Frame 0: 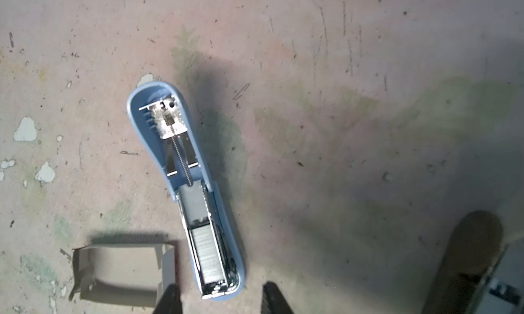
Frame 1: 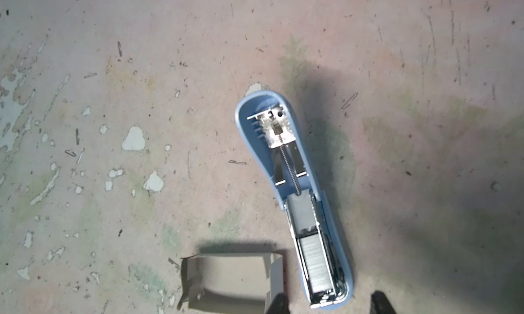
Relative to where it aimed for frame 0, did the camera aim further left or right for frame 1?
Left.
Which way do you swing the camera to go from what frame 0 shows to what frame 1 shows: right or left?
Left.
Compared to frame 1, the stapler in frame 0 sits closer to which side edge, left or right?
Left.
